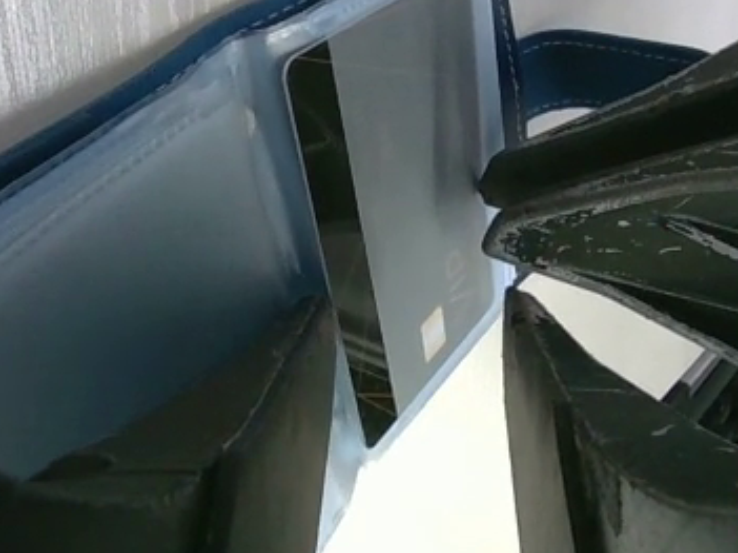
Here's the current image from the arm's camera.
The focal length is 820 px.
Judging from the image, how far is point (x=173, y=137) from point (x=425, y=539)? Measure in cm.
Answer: 15.1 centimeters.
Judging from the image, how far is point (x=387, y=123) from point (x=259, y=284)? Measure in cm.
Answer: 3.8 centimeters.
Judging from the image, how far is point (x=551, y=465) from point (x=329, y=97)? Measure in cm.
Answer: 7.5 centimeters.
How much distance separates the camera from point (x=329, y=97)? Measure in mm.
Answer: 134 millimeters.
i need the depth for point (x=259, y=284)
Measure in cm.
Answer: 13.5 centimeters.
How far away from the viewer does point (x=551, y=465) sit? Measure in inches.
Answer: 3.3 inches.
